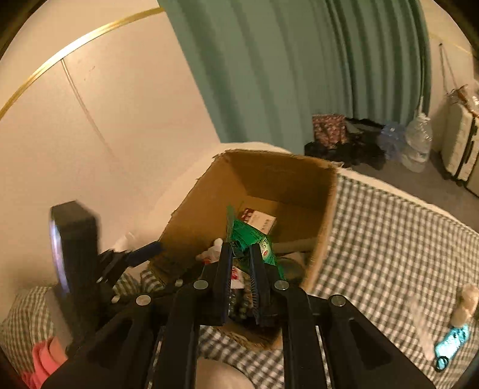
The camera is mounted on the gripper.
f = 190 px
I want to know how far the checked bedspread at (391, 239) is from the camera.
Around 267 millimeters.
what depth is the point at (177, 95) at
Around 475 millimeters.
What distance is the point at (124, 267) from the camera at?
Around 171 millimeters.
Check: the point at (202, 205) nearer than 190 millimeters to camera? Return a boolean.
False
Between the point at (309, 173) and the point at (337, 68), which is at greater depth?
The point at (337, 68).
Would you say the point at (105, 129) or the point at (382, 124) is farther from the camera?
The point at (382, 124).
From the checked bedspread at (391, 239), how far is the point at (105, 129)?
Around 695 millimeters.
